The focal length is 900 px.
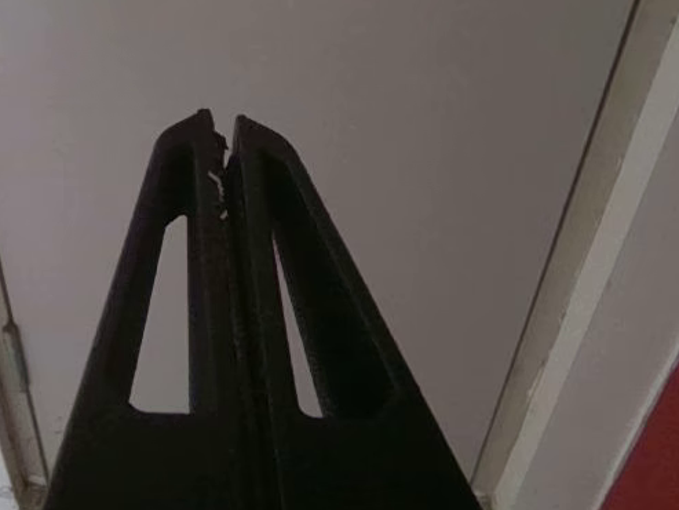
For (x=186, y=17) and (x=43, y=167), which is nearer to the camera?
(x=186, y=17)

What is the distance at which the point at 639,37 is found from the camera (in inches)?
27.72

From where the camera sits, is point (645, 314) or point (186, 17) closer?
point (186, 17)

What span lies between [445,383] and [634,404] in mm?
174

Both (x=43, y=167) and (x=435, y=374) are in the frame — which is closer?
(x=43, y=167)

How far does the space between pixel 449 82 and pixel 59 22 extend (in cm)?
30.0

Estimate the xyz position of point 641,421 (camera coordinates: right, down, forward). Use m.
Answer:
(0.285, 0.159, 0.975)

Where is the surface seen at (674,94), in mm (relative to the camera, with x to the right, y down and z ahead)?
(236, -118, 708)

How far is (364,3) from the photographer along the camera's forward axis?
2.152 ft

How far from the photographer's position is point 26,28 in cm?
63.9

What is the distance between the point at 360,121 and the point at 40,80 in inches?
10.09

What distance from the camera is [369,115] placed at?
0.727 m

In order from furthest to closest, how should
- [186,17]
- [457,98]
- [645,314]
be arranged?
[645,314] > [457,98] > [186,17]

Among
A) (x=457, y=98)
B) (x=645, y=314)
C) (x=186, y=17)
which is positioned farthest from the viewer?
(x=645, y=314)

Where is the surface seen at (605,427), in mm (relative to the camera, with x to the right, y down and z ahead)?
(256, 170, 989)

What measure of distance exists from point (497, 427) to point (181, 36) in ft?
1.920

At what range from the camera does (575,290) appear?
88.4 centimetres

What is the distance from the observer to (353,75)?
70.0cm

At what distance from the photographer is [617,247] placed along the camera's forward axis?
809mm

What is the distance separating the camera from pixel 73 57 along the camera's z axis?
661mm

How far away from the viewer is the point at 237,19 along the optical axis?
2.144ft

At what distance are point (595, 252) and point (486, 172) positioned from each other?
13.1 centimetres

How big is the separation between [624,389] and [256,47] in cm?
50.6
